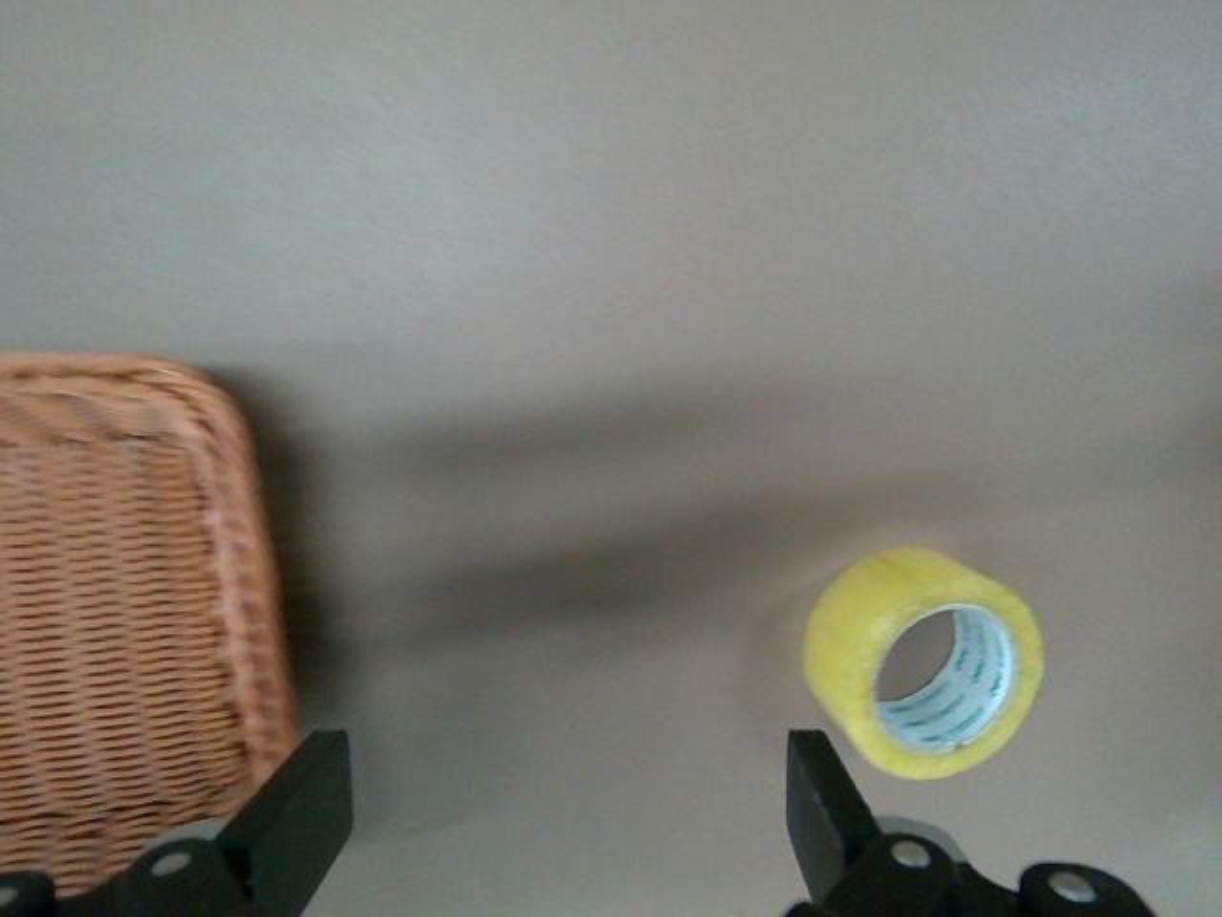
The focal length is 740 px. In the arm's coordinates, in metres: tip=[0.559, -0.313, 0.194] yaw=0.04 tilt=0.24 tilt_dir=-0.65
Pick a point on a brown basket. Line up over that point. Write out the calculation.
Brown basket: at (146, 696)
Going straight down, the gripper lands at: (519, 502)
Gap right in the image ≈ -0.172 m
Gap up in the image ≈ -0.075 m
Image right, in the arm's axes = (cos(yaw), sin(yaw)) = (cos(0.04), sin(0.04)) = (0.999, 0.040)
Image up, in the arm's axes = (-sin(yaw), cos(yaw)) = (-0.040, 0.999)
Move = gap right × image right + gap up × image up = -0.172 × (0.999, 0.040) + (-0.075) × (-0.040, 0.999) = (-0.169, -0.082) m
New position = tip + move = (0.559, -0.313) + (-0.169, -0.082) = (0.390, -0.395) m
Distance to move = √((-0.169)² + (-0.082)²) = 0.188 m
Already lined up (within 0.02 m)? 0.188 ≥ 0.02, so no
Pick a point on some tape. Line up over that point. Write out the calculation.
Tape: at (930, 734)
Going straight down, the gripper lands at: (519, 502)
Gap right in the image ≈ 0.204 m
Gap up in the image ≈ -0.129 m
Image right, in the arm's axes = (cos(yaw), sin(yaw)) = (cos(0.04), sin(0.04)) = (0.999, 0.040)
Image up, in the arm's axes = (-sin(yaw), cos(yaw)) = (-0.040, 0.999)
Move = gap right × image right + gap up × image up = 0.204 × (0.999, 0.040) + (-0.129) × (-0.040, 0.999) = (0.209, -0.121) m
New position = tip + move = (0.559, -0.313) + (0.209, -0.121) = (0.768, -0.434) m
Distance to move = √(0.209² + (-0.121)²) = 0.241 m
Already lined up (within 0.02 m)? 0.241 ≥ 0.02, so no
